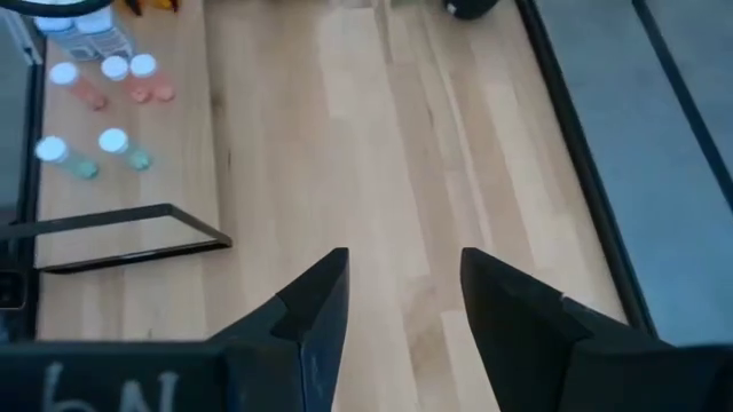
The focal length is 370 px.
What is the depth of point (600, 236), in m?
0.51
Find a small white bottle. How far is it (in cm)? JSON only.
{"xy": [116, 143], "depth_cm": 38.0}
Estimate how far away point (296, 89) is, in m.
0.53
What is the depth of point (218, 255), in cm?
46.2
